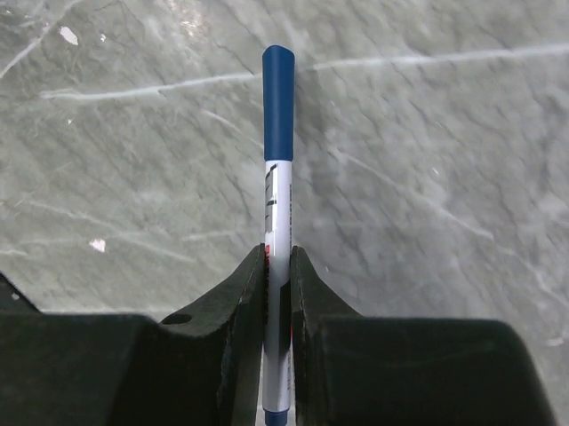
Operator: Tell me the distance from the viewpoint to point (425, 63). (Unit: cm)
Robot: around 14.1 centimetres
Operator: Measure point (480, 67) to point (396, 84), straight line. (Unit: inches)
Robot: around 1.3 inches
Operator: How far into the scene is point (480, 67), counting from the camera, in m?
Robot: around 0.139 metres
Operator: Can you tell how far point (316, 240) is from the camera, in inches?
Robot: around 7.1 inches
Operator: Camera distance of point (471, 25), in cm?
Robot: around 13.3 centimetres
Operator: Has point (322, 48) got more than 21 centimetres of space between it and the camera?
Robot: no
